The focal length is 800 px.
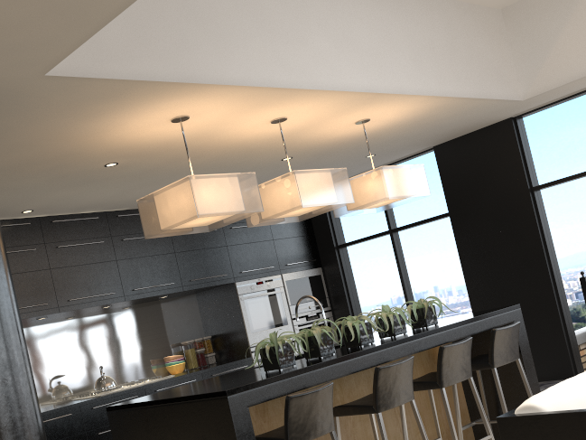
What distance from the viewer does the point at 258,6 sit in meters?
5.00

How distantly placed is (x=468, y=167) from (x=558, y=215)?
3.28 feet

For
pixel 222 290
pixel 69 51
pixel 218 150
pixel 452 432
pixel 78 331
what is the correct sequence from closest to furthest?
pixel 69 51 < pixel 452 432 < pixel 218 150 < pixel 78 331 < pixel 222 290

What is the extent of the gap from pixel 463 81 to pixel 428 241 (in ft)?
8.12

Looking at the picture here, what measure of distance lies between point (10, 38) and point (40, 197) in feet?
10.4

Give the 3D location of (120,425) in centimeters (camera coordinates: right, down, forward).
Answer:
(-106, 126, 474)

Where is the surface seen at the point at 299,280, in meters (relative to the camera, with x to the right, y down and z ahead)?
(0.07, 0.70, 9.20)

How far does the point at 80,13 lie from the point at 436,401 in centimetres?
426

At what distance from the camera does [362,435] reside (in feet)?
18.2

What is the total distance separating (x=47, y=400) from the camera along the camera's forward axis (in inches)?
288

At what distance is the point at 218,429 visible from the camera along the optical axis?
411cm

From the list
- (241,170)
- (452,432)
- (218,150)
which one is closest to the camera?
(452,432)

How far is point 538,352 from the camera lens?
7.76 m

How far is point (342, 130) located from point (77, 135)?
2.45m

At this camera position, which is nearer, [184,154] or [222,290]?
[184,154]

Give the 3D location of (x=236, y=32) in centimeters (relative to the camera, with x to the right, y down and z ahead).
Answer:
(-34, -110, 479)

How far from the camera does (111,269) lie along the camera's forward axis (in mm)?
7408

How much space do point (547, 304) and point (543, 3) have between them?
269 cm

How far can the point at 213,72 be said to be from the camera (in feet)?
15.0

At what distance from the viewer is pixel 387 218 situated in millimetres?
8909

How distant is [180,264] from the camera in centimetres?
801

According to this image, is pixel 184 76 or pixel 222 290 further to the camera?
pixel 222 290

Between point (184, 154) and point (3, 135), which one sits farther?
point (184, 154)
